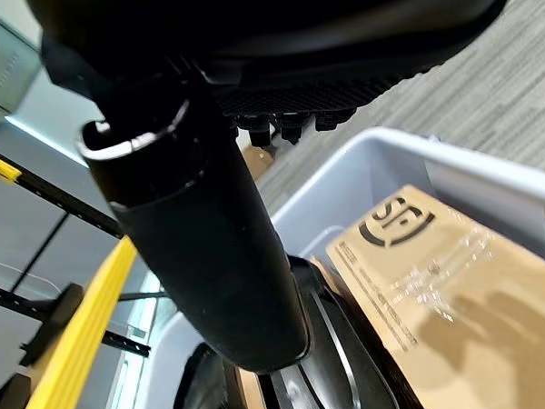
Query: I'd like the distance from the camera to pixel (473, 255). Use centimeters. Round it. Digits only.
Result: 27
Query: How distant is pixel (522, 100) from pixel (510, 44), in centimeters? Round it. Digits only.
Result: 33
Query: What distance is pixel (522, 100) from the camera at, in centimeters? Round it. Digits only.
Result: 80
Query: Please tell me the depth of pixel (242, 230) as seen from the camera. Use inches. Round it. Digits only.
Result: 3
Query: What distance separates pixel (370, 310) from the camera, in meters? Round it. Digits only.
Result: 0.32
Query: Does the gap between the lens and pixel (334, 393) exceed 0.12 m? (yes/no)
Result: Yes
